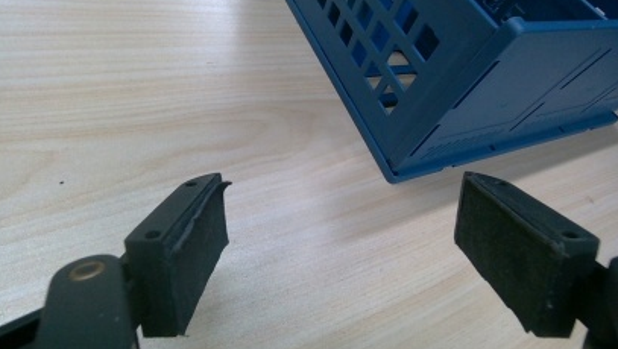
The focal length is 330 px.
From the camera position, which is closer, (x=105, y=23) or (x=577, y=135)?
(x=105, y=23)

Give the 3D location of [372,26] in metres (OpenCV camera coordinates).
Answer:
(0.033, -0.077, 0.170)

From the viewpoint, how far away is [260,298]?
0.133 m

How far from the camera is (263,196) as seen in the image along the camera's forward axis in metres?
0.156

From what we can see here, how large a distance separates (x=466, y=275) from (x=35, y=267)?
18.4 cm

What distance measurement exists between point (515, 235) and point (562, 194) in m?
0.191

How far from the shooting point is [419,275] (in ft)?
0.518

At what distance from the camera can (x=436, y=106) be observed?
14.2cm

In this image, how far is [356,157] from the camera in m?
0.185

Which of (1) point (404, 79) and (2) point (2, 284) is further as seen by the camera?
(1) point (404, 79)

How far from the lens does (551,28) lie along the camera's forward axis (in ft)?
0.373

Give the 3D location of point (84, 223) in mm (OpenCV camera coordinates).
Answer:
(-89, 19, 129)

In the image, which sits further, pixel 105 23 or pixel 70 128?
pixel 105 23

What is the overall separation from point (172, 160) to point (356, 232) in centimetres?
9.4

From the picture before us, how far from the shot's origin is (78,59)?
16.7cm

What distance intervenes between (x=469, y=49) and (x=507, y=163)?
5.04 inches

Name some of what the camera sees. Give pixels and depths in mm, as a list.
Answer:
- blue file rack [474, 88]: 129 mm

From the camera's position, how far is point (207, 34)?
0.203 m
